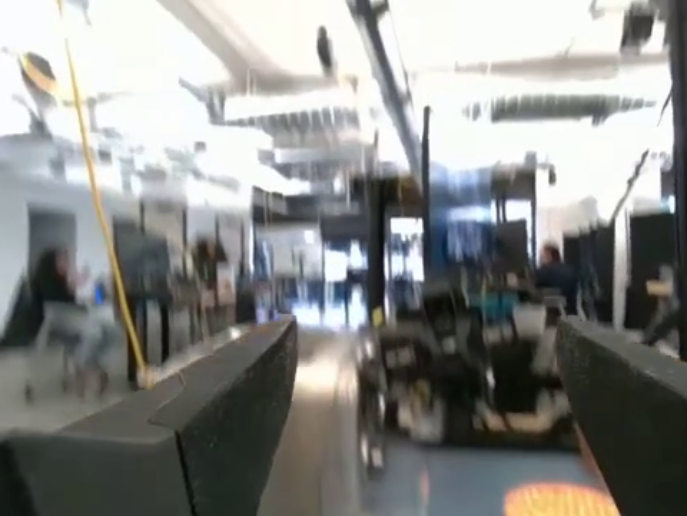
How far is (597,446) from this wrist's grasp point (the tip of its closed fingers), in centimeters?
4.2

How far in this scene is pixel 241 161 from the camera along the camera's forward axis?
14.755 feet

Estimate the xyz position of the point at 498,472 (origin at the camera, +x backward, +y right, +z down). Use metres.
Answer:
(-0.645, 0.225, 0.310)

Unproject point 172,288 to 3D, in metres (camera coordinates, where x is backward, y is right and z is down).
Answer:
(-4.295, -1.513, 0.277)

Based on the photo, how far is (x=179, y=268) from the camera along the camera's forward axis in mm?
4346

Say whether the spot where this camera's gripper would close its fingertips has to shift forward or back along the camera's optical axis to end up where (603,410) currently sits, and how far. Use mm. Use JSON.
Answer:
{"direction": "back", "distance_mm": 23}

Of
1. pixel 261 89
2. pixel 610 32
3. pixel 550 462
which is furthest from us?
pixel 261 89

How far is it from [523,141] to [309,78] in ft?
5.96

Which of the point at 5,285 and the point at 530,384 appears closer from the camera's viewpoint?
the point at 530,384

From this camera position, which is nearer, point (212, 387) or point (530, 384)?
point (212, 387)

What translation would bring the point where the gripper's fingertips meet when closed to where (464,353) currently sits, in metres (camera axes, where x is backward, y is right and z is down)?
(-0.508, 0.144, 0.109)

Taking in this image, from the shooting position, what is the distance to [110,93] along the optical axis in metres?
3.97

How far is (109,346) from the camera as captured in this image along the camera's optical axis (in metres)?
4.18

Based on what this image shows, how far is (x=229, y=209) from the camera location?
447.4cm

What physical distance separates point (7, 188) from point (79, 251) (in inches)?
29.93

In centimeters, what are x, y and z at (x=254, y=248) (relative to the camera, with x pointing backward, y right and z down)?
(-442.2, -81.9, -8.4)

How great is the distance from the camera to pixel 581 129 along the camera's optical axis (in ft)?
11.68

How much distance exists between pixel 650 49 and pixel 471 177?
5.030 feet

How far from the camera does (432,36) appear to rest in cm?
318.9

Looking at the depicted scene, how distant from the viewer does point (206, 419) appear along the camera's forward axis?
0.07 meters

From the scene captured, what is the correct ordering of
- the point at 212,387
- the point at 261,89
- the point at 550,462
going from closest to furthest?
the point at 212,387, the point at 550,462, the point at 261,89

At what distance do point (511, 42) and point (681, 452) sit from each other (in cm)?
370.0

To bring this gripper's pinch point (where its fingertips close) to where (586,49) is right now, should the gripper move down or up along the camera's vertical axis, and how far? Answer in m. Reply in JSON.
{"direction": "up", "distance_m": 1.546}

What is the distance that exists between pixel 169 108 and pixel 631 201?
3868mm

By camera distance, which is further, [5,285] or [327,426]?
[5,285]

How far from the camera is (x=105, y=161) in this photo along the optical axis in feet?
13.86

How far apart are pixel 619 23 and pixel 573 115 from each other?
2.495ft
